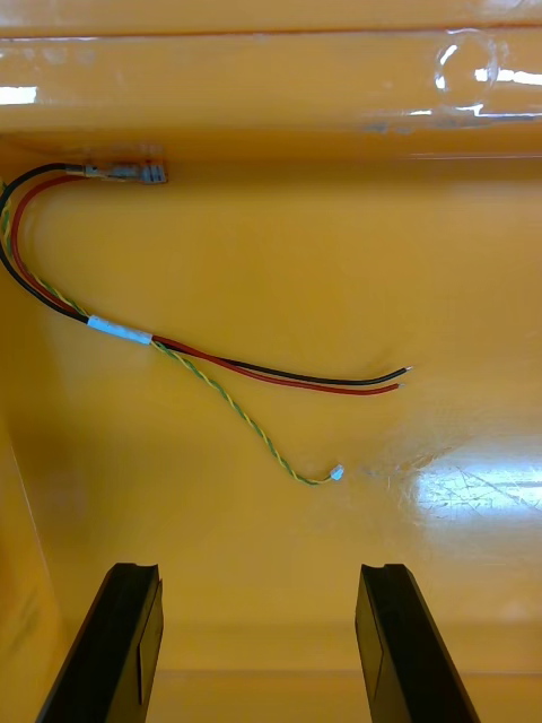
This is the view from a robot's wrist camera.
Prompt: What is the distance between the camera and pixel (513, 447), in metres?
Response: 0.190 m from the camera.

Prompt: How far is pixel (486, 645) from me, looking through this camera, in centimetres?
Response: 24.1 cm from the camera.

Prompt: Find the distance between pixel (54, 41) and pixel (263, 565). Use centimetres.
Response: Roughly 21.4 cm.

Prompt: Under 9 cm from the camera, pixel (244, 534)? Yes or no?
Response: No

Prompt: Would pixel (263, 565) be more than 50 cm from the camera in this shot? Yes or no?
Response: No

